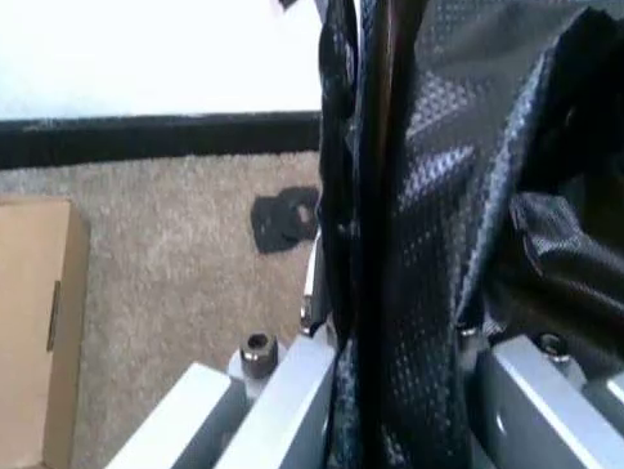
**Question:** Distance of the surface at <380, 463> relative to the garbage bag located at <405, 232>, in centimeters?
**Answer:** 3.9 centimeters

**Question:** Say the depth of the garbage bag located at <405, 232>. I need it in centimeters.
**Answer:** 8.1 centimeters

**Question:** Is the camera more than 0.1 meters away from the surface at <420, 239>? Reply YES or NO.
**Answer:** NO

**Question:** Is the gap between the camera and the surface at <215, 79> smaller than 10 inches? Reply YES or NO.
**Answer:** NO

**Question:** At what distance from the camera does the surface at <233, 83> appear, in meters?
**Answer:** 0.467 meters

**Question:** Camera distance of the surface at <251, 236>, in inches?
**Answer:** 19.4 inches

